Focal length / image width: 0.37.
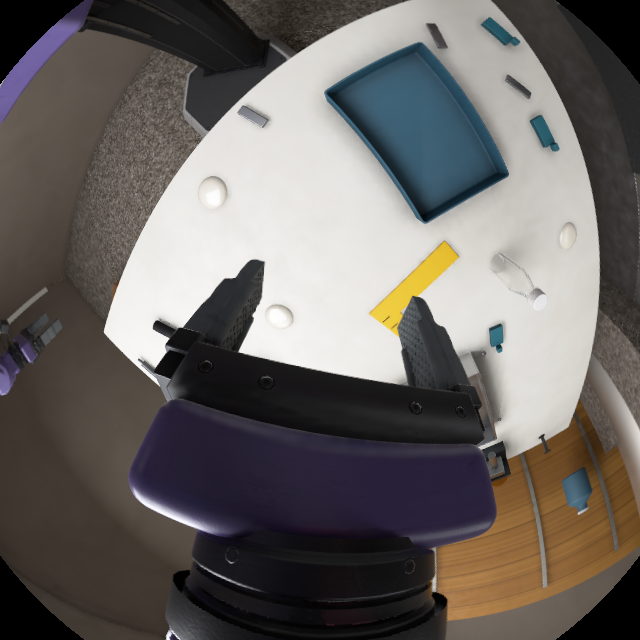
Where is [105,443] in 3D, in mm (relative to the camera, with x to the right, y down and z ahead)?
(-1777, 1023, 1222)

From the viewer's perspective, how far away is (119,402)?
151.4 centimetres

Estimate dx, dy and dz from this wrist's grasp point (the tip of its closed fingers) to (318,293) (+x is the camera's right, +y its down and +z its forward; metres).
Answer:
(-0.013, -0.029, 0.250)

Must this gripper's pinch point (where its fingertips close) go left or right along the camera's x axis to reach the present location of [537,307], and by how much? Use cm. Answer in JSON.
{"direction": "right", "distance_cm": 27.3}

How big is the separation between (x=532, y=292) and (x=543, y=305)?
2.5cm

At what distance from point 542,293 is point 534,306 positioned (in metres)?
0.021

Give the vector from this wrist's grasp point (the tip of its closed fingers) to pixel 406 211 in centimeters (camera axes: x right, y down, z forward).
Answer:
(11.4, -14.1, 15.3)

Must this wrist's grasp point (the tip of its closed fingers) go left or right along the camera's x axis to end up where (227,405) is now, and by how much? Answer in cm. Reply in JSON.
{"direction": "left", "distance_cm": 3.3}

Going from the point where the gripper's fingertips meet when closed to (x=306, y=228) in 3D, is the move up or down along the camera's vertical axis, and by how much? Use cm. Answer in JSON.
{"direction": "up", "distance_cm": 12.1}

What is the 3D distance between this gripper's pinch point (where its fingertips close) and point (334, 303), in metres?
0.259

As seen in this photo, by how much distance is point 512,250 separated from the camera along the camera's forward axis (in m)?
0.303

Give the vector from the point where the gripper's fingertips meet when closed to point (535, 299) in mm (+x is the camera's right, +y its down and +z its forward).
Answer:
(264, -11, 64)

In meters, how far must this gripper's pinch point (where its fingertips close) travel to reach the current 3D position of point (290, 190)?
0.237

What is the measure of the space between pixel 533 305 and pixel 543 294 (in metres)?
0.021

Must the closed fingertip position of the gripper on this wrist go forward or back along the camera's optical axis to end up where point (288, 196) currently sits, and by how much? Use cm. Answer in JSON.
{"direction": "forward", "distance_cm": 16.2}

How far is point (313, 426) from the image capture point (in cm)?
5.4

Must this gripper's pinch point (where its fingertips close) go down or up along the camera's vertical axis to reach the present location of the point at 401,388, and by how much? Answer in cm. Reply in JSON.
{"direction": "down", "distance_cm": 3.6}

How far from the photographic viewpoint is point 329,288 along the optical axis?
39.5cm

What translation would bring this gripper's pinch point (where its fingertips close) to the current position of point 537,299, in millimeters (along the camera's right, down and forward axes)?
(266, -11, 63)

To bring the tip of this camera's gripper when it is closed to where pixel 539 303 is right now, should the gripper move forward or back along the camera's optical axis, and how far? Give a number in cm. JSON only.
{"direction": "forward", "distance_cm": 6.5}
